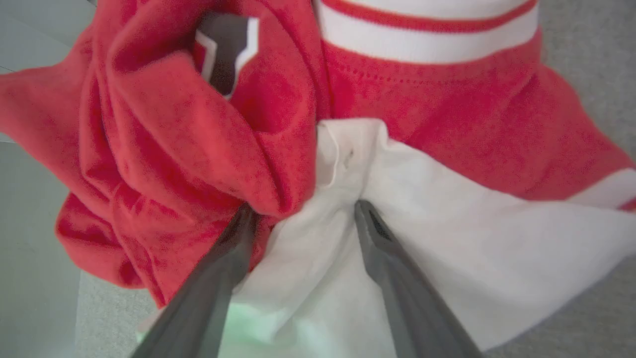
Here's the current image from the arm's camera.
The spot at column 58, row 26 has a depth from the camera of 49.0 cm.
